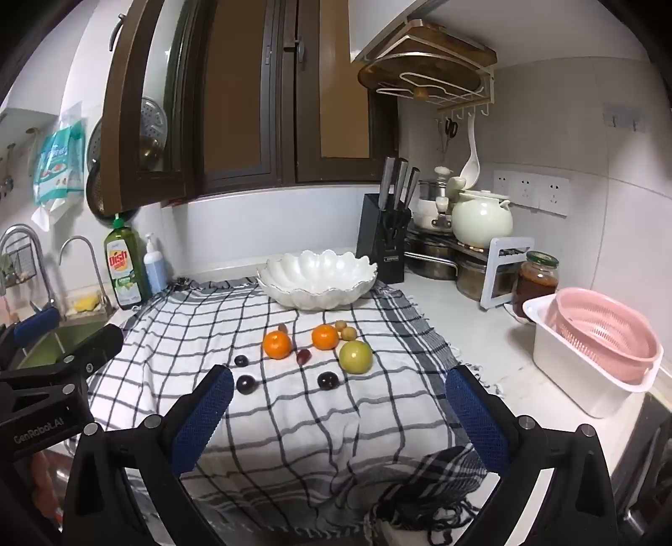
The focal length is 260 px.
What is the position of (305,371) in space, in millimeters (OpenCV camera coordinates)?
(-53, 126, 380)

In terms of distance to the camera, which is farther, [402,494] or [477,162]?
[477,162]

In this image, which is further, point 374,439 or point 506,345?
point 506,345

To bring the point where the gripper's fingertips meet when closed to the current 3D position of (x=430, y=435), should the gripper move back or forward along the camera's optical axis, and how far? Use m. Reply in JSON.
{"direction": "forward", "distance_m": 0.126}

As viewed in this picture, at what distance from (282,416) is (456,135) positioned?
78.9 cm

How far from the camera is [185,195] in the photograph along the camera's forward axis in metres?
0.591

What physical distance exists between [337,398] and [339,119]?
0.810 meters

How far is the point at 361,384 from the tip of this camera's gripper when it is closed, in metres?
0.243

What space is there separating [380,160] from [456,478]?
0.881 meters

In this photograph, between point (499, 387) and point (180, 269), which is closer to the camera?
point (499, 387)

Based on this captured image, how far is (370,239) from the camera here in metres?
0.664

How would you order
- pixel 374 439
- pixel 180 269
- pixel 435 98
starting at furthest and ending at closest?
pixel 180 269
pixel 435 98
pixel 374 439

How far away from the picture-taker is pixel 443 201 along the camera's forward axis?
0.512m

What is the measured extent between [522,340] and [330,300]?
402 millimetres

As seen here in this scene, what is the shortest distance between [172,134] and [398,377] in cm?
77.7

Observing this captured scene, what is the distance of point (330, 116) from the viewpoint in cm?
71.1

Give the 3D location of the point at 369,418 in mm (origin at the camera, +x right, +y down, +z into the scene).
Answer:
(37, 159, 291)

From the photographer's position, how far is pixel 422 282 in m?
0.700

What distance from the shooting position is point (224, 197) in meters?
0.645

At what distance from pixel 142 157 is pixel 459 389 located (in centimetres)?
76.5

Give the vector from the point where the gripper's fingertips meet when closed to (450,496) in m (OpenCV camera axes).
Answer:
(0.108, 0.168, 0.048)

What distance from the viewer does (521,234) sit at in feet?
1.866

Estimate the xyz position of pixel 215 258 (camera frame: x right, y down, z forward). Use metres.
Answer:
(-0.370, -0.092, 0.704)

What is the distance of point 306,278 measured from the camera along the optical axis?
0.701m

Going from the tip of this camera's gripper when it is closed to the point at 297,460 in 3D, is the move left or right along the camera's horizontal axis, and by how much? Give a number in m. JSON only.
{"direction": "left", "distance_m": 0.052}

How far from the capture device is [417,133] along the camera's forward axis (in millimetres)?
722

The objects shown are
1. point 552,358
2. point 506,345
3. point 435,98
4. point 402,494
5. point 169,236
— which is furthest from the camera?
point 169,236
